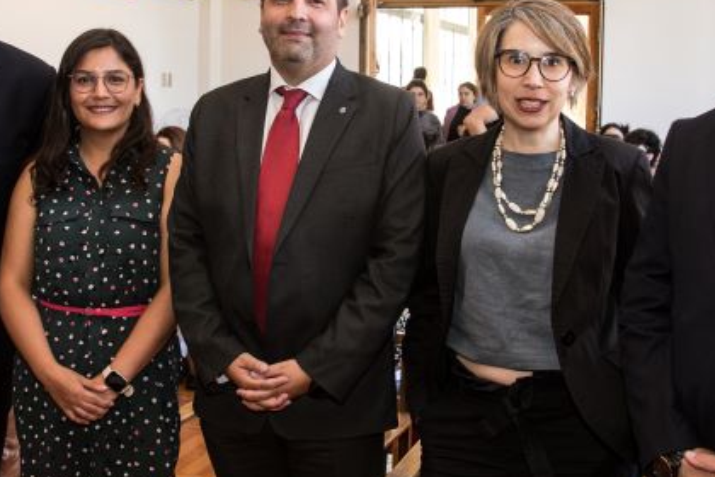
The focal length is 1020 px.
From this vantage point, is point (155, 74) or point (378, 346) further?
point (155, 74)

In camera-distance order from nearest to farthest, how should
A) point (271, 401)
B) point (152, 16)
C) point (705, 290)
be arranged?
point (705, 290) → point (271, 401) → point (152, 16)

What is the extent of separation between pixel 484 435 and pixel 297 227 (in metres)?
0.58

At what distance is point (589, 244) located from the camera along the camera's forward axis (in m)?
2.08

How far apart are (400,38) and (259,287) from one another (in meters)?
8.24

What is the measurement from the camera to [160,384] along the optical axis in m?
2.43

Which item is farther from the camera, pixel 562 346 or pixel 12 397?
pixel 12 397

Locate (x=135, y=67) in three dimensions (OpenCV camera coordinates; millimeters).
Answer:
(-535, -411, 2416)

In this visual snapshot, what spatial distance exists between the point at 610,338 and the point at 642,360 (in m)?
0.12

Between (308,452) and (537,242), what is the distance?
67 centimetres

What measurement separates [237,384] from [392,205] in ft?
1.69

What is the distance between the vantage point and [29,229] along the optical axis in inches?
94.5

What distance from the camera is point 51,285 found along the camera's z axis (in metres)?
2.38

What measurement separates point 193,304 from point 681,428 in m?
1.04

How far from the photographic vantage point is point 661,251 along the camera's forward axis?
6.53ft

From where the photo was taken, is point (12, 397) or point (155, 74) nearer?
point (12, 397)

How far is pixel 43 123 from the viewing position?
2.59m

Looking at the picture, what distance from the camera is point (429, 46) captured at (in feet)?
33.7

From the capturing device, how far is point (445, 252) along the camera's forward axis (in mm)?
2180

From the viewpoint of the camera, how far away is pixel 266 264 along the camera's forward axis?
2269mm

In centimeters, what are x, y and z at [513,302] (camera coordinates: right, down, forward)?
(31, 13, 212)

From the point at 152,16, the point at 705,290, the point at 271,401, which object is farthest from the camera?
the point at 152,16

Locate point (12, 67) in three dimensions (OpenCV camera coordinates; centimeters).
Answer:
(-88, -44, 254)
